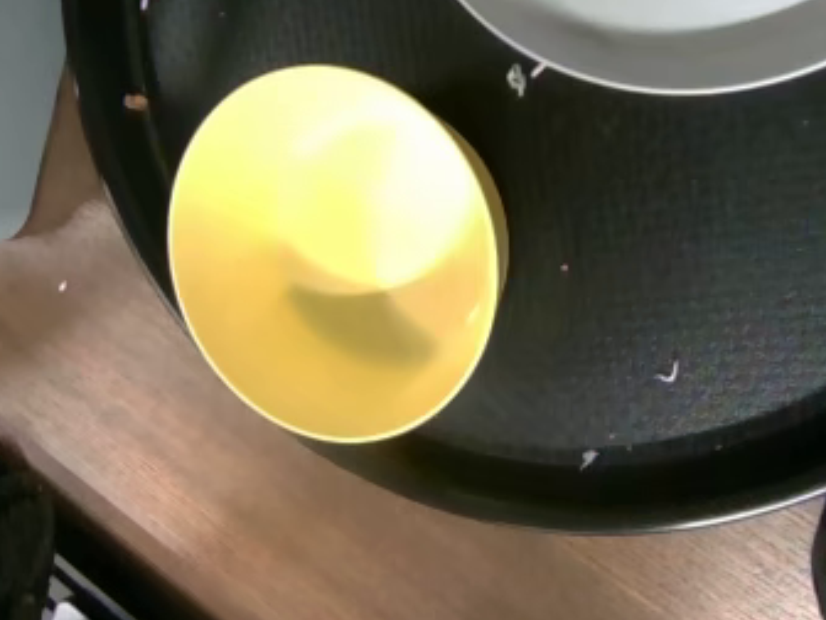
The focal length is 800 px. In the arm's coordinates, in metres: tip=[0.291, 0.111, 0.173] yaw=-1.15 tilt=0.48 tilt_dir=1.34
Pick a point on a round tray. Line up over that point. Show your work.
Round tray: at (819, 242)
Spot straight below the gripper: (643, 262)
Gap right in the image: about 0.051 m
Gap up in the image: about 0.010 m
Image right, in the arm's axes = (cos(yaw), sin(yaw)) = (cos(-1.15), sin(-1.15)) = (0.408, -0.913)
Image up, in the arm's axes = (-sin(yaw), cos(yaw)) = (0.913, 0.408)
Move = gap right * image right + gap up * image up = 0.051 * (0.408, -0.913) + 0.010 * (0.913, 0.408) = (0.030, -0.042) m
Target = tip + move = (0.291, 0.111) + (0.030, -0.042) = (0.321, 0.069) m
Distance to move = sqrt(0.030^2 + (-0.042)^2) = 0.052 m
Lined up already (within 0.02 m)? 0.052 >= 0.02, so no
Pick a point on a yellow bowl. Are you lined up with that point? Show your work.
Yellow bowl: at (333, 212)
Spot straight below the gripper: (643, 262)
Gap right in the image: about -0.114 m
Gap up in the image: about 0.010 m
Image right, in the arm's axes = (cos(yaw), sin(yaw)) = (cos(-1.15), sin(-1.15)) = (0.408, -0.913)
Image up, in the arm's axes = (-sin(yaw), cos(yaw)) = (0.913, 0.408)
Move = gap right * image right + gap up * image up = -0.114 * (0.408, -0.913) + 0.010 * (0.913, 0.408) = (-0.037, 0.108) m
Target = tip + move = (0.291, 0.111) + (-0.037, 0.108) = (0.254, 0.219) m
Distance to move = sqrt((-0.037)^2 + 0.108^2) = 0.114 m
Lined up (within 0.02 m)? 0.114 >= 0.02, so no
